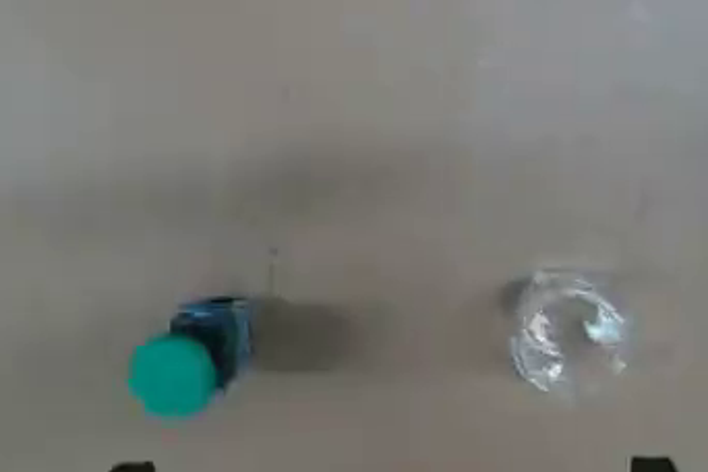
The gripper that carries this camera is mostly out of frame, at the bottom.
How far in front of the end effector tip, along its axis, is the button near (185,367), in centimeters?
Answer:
18.4 cm.
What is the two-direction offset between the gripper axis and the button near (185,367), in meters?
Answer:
Left by 0.104 m, down by 0.046 m.
